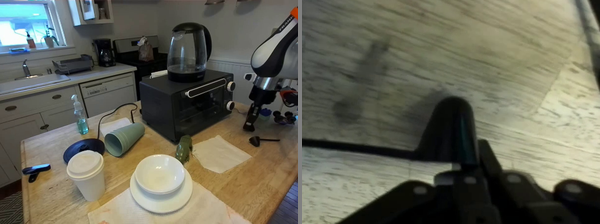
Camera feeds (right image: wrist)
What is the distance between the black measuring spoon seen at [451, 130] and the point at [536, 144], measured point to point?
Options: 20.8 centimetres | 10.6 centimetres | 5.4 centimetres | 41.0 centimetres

5.4 centimetres

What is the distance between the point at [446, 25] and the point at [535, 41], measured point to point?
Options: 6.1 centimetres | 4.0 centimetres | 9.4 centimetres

4.0 centimetres

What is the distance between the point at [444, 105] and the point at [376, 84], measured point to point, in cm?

3.1 centimetres

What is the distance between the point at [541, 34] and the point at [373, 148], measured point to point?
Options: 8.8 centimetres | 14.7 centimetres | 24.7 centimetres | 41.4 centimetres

8.8 centimetres

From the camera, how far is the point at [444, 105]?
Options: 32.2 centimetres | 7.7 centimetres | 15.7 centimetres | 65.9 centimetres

15.7 centimetres

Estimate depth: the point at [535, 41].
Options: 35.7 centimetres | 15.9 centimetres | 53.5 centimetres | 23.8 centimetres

15.9 centimetres

